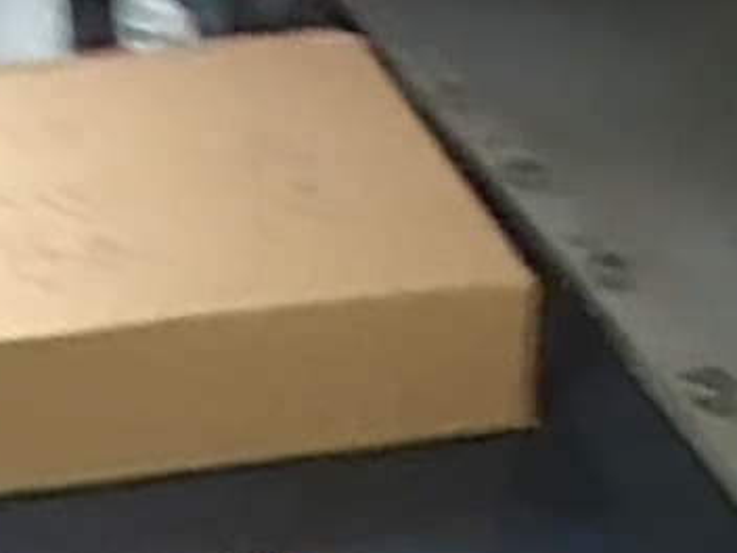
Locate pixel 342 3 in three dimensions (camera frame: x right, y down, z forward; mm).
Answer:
(-21, -219, 1318)

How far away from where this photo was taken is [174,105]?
0.898m

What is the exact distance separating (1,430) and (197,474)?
94mm

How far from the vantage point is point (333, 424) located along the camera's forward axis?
29.98 inches

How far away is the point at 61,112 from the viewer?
34.87 inches

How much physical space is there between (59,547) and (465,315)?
0.206m

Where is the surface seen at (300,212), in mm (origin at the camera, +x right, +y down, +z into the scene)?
(-34, -32, 833)

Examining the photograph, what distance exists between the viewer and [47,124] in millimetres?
879

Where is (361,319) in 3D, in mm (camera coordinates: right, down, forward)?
(-3, 19, 723)

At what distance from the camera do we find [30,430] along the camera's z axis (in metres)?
0.744

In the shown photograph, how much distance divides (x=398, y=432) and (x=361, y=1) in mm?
613

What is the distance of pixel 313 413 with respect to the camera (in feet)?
2.476

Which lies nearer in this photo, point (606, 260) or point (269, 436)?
point (269, 436)

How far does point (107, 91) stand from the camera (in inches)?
35.99

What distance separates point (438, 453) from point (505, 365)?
52 mm

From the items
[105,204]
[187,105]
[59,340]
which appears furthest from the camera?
[187,105]

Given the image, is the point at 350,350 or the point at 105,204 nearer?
the point at 350,350

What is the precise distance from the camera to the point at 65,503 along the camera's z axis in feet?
2.406

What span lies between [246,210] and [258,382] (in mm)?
120

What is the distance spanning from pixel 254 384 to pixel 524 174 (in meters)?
0.336

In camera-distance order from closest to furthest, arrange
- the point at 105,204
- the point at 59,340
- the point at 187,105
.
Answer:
the point at 59,340 → the point at 105,204 → the point at 187,105

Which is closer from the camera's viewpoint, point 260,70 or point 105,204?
point 105,204

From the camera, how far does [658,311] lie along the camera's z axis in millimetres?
932
